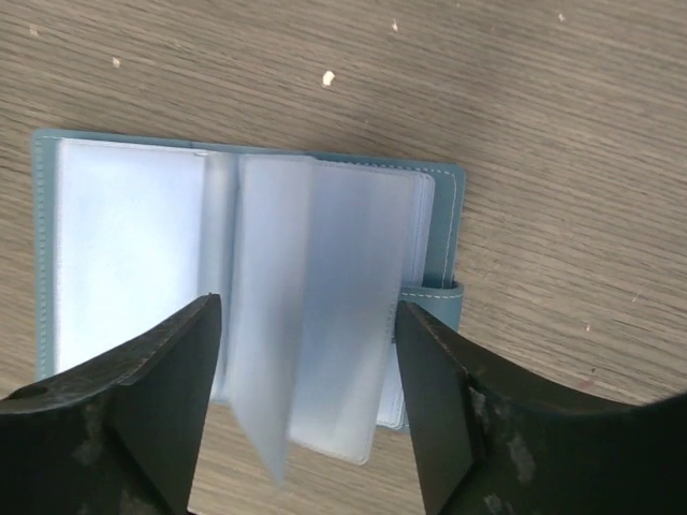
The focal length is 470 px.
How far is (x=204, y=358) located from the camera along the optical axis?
5.06 inches

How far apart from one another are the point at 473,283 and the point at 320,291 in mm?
59

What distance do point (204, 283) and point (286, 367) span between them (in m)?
0.044

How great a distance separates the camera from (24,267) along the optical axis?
184mm

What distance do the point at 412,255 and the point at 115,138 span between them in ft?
0.396

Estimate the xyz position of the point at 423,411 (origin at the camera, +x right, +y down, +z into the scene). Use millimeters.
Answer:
(19, 37, 112)

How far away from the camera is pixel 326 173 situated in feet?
0.512

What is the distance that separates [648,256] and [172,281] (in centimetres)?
17.6

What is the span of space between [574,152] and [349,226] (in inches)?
3.35

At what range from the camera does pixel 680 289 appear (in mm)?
177

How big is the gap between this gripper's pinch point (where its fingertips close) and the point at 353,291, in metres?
0.024

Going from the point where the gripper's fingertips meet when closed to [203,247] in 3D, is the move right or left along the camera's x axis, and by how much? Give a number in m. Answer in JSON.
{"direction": "left", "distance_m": 0.039}

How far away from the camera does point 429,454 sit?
106 mm

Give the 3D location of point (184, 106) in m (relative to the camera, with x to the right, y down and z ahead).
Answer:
(-0.060, -0.057, 0.171)

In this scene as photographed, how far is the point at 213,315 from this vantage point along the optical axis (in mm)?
140

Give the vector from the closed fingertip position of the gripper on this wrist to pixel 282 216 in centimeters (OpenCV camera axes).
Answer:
(-0.8, -3.2, 0.9)

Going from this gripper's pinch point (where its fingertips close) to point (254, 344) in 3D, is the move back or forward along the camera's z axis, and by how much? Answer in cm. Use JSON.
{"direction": "forward", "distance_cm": 2.1}

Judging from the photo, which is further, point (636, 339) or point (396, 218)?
point (636, 339)

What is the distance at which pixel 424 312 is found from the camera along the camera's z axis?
0.132 meters

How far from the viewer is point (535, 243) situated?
176 millimetres

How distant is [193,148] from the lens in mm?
169

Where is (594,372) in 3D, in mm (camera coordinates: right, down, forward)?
(95, 44, 183)

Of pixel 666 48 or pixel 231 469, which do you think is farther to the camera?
pixel 231 469

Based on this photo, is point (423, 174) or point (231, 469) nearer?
point (423, 174)
